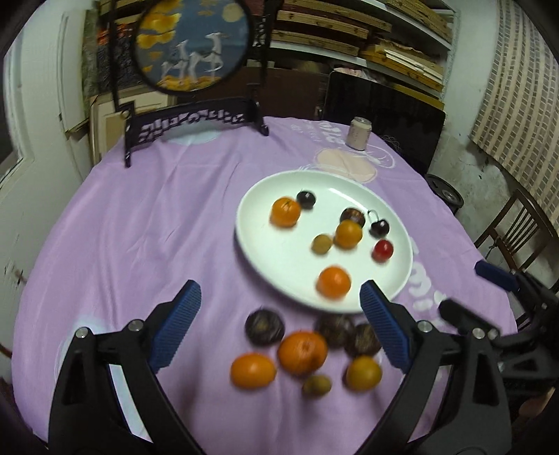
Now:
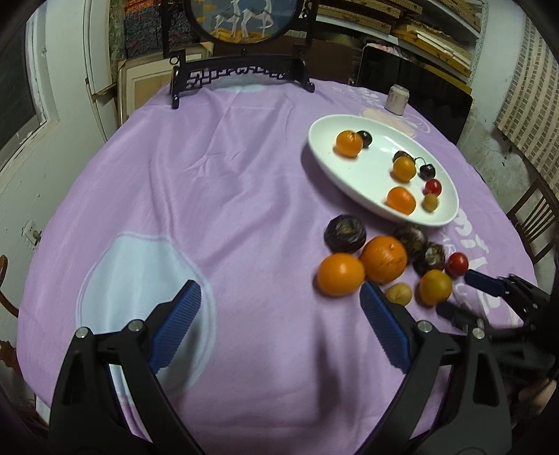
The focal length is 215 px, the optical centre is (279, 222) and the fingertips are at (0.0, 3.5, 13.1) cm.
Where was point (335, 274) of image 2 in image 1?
[246, 373]
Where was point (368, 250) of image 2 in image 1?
[284, 348]
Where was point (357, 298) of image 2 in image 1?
[274, 388]
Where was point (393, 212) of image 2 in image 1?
[318, 304]
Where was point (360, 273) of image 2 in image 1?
[271, 371]
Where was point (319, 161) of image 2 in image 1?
[241, 247]
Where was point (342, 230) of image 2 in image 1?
[259, 326]
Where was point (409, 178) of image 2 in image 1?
[354, 243]
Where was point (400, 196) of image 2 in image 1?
[332, 280]
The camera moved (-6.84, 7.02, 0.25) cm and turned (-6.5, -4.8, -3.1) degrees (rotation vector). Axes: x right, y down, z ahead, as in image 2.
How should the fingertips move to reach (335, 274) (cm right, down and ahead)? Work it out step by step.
Match in image 1: (246, 373)
Lens distortion: too large to triangulate
Depth ≈ 15.9 cm
Right of the camera ≈ 4.3 cm
Down from the camera ≈ 4.0 cm
From the fingertips = (right, down, depth) - fingertips = (4.3, 4.0, 15.9) - (0.0, 3.5, 13.1) = (4.3, 0.5, 2.8) cm
Would the fingertips close on that exact spot? no
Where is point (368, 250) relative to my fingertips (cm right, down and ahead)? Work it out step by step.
Match in image 1: (284, 348)
Lens distortion: too large to triangulate
Depth ≈ 18.3 cm
Right of the camera ≈ 8.1 cm
Down from the camera ≈ 2.5 cm
From the fingertips = (right, down, depth) - fingertips = (8.1, 2.5, 18.3) - (0.0, 3.5, 13.1) = (8.1, -1.0, 5.2) cm
Would the fingertips close on that exact spot? no
